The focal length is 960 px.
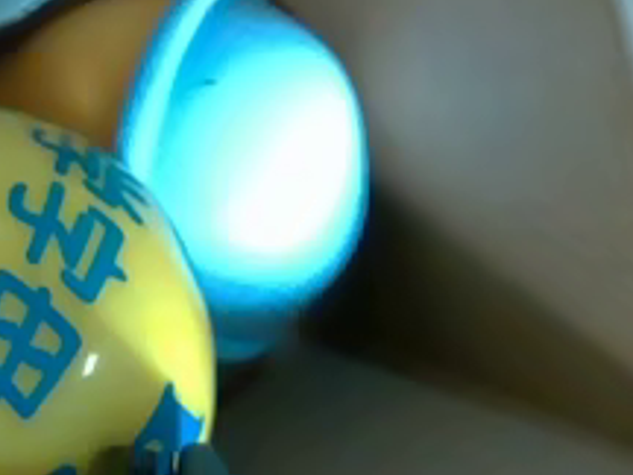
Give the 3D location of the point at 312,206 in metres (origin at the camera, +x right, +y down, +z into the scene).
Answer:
(-0.001, -0.005, 0.143)

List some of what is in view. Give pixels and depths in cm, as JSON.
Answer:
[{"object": "light blue ball", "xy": [253, 174], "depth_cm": 13.7}]

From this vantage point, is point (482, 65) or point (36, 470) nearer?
point (36, 470)

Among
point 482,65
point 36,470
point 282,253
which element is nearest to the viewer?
point 36,470

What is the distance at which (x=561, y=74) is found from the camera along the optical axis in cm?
10.8

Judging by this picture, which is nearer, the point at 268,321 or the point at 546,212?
the point at 546,212

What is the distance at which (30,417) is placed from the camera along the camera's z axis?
3.45 inches

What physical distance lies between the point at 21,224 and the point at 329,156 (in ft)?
0.20

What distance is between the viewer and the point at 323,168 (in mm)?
144

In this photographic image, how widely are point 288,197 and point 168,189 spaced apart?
2.0cm

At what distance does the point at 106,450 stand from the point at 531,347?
6.8cm

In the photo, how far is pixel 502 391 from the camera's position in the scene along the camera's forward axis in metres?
0.15

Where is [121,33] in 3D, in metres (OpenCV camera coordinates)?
(-0.027, -0.029, 0.130)

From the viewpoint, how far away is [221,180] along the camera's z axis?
13.5 centimetres

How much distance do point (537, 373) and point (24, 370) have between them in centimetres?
7.7

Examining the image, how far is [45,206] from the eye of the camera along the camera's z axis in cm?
9.5

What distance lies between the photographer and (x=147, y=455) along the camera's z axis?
91 mm

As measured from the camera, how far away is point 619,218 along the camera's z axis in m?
0.11
